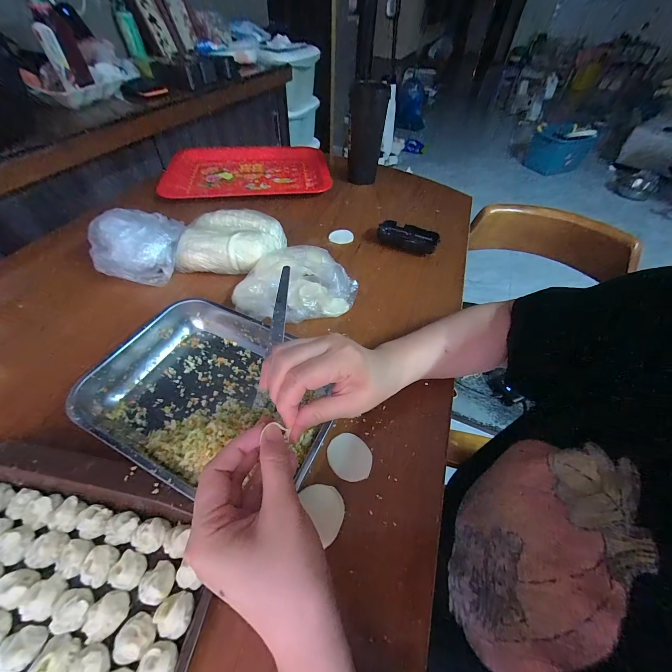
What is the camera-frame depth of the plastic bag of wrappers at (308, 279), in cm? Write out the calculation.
Edge pixels: (231, 300), (357, 282)
Physical size across the view ≈ 18.7 cm
Apparent size = sqrt((357 - 231)^2 + (300 - 282)^2) = 127 px
Focal length ≈ 300 px
Distance = focal length * physical size / apparent size = 300 * 18.7 / 127 = 44.2 cm
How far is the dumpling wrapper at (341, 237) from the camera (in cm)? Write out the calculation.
Edge pixels: (328, 237), (354, 237)
Physical size across the view ≈ 5.0 cm
Apparent size = 354 - 328 = 26 px
Distance = focal length * physical size / apparent size = 300 * 5.0 / 26 = 57.7 cm
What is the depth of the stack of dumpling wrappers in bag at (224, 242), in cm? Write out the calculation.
Edge pixels: (178, 242), (287, 242)
Physical size across the view ≈ 18.0 cm
Apparent size = 287 - 178 = 109 px
Distance = focal length * physical size / apparent size = 300 * 18.0 / 109 = 49.5 cm
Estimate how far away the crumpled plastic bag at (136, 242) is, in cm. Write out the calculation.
Edge pixels: (87, 233), (175, 255)
Physical size across the view ≈ 14.2 cm
Apparent size = sqrt((175 - 87)^2 + (255 - 233)^2) = 91 px
Distance = focal length * physical size / apparent size = 300 * 14.2 / 91 = 46.8 cm
